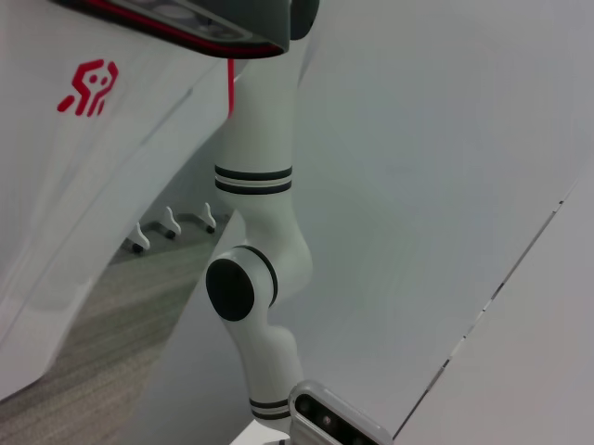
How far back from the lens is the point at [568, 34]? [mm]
~709 mm
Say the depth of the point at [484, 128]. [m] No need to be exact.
~0.76 m
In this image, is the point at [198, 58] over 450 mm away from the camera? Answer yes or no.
No
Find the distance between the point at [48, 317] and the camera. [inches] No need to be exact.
~14 in
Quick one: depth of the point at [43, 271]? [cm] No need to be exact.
~32 cm
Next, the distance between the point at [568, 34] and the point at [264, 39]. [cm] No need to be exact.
~58 cm
